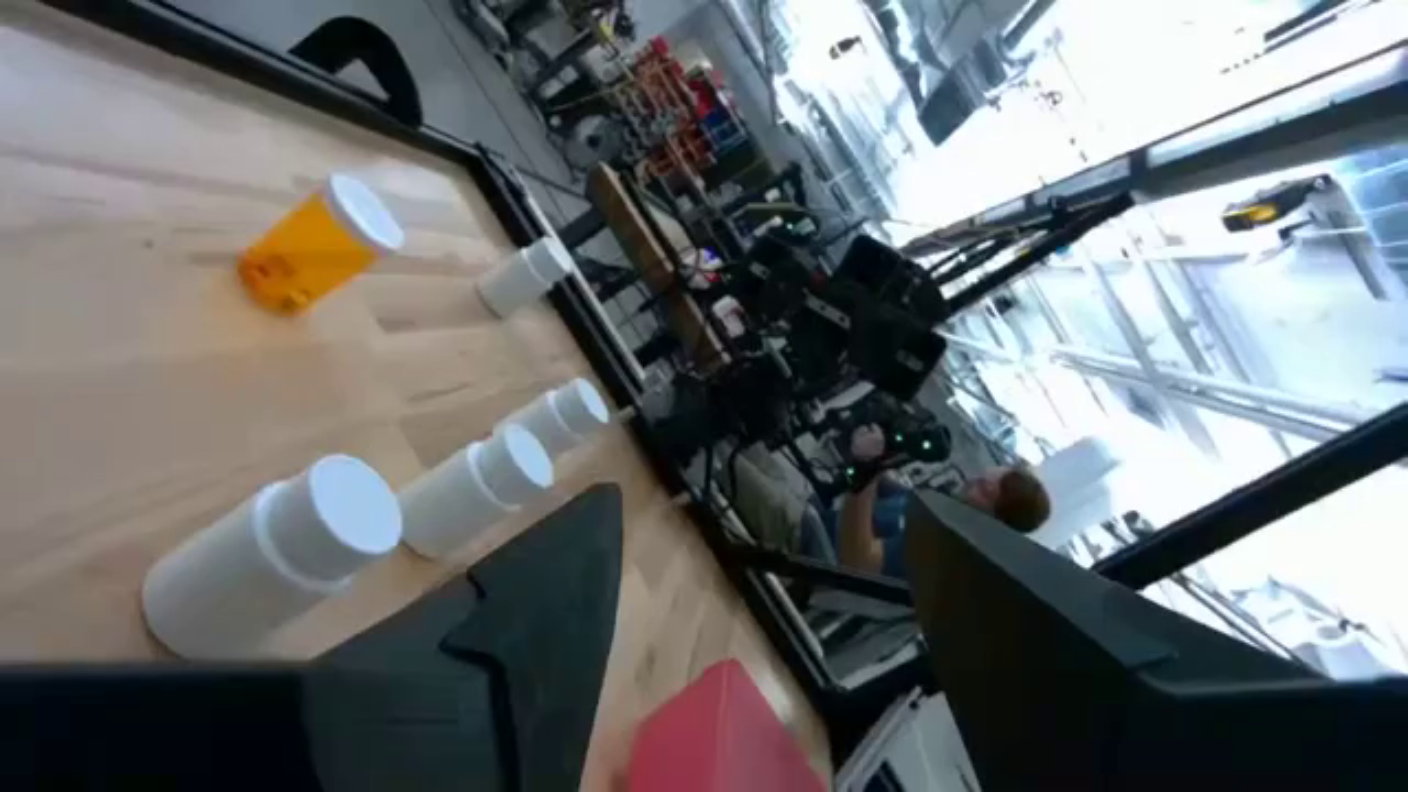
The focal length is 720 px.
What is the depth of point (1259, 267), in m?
3.639
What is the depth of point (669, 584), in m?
0.612
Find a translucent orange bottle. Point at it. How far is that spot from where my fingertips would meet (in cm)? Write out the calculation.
Where the fingertips would meet: at (774, 527), depth ~ 11.0 cm
Translucent orange bottle: at (339, 232), depth ~ 32.8 cm
Ahead = object depth - fingertip depth = 32.8 - 11.0 = 21.8 cm
Right of the fingertips ~ -18.1 cm
Down from the fingertips ~ -9.8 cm
Distance = sqrt(ahead**2 + right**2 + down**2) = sqrt(21.8**2 + (-18.1)**2 + (-9.8)**2) = 30.0 cm
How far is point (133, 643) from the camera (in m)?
0.208
